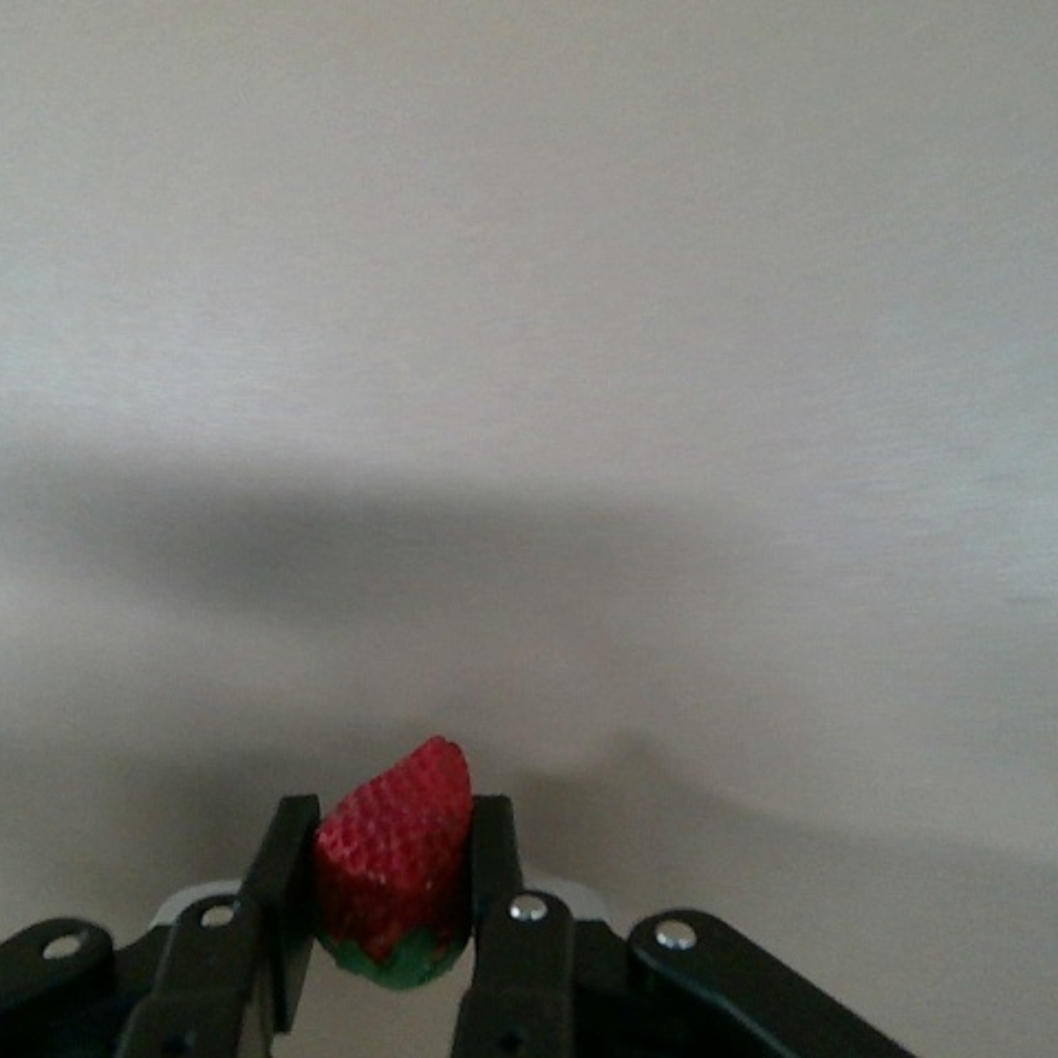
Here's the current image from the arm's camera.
The strawberry at pixel (389, 849) — depth (millimeters)? Answer: 127 millimeters
How broad is the strawberry at pixel (389, 849) (millimeters)? Answer: 24 millimeters
What size is the strawberry at pixel (389, 849) along its longest edge (millimeters)? Answer: 34 millimeters
